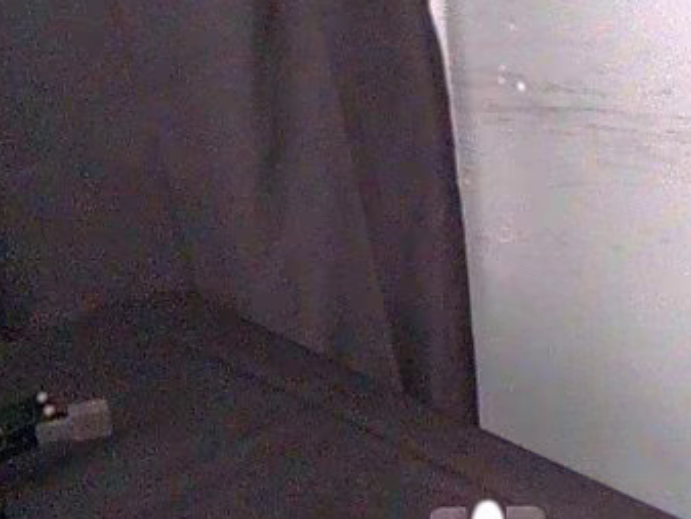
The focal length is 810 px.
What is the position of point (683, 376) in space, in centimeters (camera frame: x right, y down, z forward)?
(33.7, 11.7, 77.7)

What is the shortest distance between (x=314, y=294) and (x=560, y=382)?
0.300 metres

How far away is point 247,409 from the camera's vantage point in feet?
2.098

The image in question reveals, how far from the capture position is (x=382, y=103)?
34.36 inches

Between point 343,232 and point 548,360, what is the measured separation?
276 mm

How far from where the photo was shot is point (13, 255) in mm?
819

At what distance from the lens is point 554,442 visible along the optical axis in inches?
37.37

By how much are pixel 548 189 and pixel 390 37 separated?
0.758ft

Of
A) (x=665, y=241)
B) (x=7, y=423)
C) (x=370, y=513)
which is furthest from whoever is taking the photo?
(x=665, y=241)

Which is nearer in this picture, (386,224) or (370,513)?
(370,513)

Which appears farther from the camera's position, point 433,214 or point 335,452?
point 433,214

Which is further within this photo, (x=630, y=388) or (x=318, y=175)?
(x=318, y=175)

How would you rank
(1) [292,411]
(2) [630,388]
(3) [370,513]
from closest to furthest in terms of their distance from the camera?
(3) [370,513]
(1) [292,411]
(2) [630,388]

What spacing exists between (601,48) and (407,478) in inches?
17.43

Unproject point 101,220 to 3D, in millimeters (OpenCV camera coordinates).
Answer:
(-246, -40, 849)

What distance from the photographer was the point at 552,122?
0.801 m

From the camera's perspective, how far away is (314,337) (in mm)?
964

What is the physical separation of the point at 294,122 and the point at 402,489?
1.547 feet

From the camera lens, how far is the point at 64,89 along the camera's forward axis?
79.0cm

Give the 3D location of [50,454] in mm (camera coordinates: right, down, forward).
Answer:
(-216, 143, 626)

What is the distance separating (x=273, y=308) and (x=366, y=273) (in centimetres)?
11.3

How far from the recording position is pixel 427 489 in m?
0.515

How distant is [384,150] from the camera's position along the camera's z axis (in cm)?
89.2
